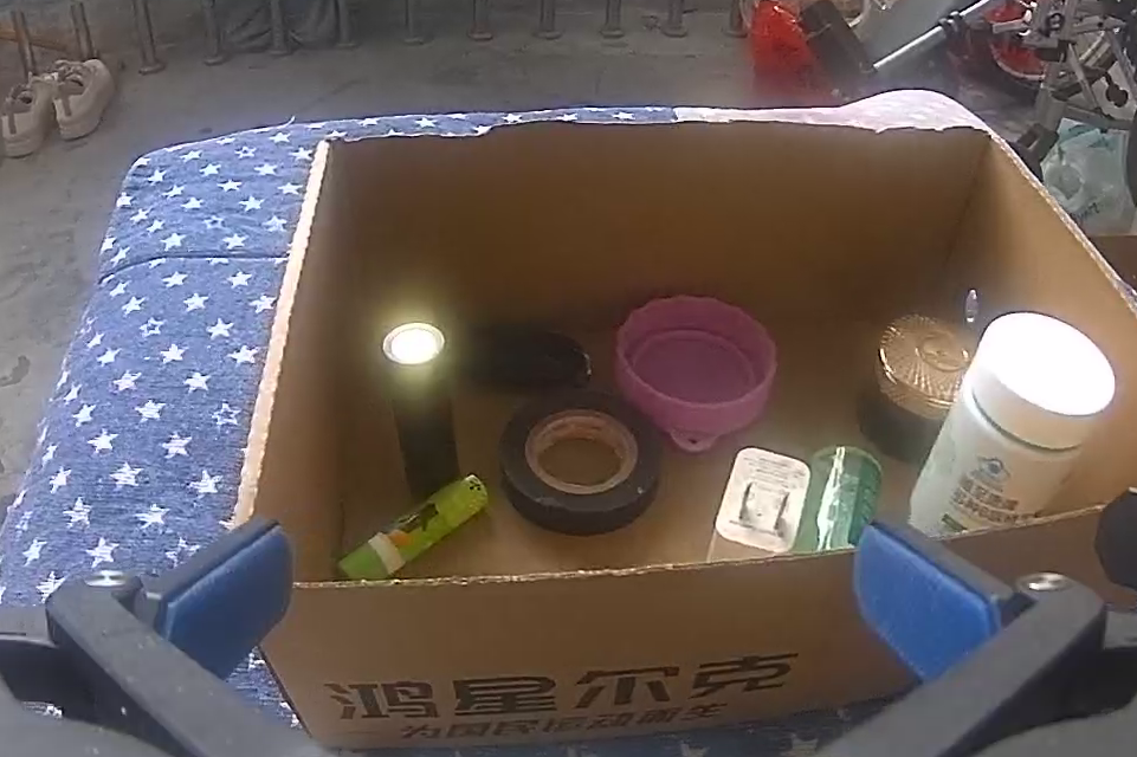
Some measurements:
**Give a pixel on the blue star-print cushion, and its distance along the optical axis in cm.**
(153, 367), 41.0cm

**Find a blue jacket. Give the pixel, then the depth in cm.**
not in the image

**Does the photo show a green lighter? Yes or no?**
yes

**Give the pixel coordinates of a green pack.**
(845, 497)

